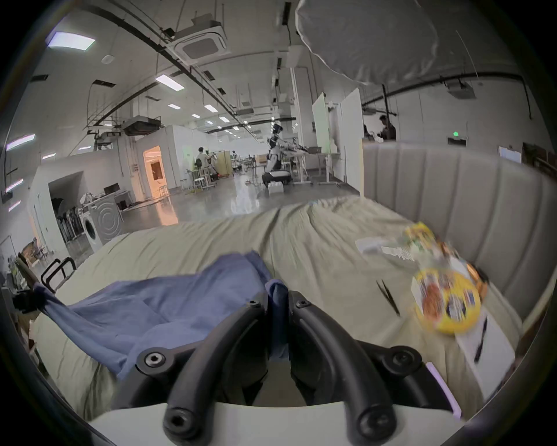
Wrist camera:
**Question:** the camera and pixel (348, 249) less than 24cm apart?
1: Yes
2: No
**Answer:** 2

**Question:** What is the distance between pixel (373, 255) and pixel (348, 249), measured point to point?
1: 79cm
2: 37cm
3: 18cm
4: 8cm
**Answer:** 4

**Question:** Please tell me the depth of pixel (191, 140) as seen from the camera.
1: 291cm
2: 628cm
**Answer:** 2

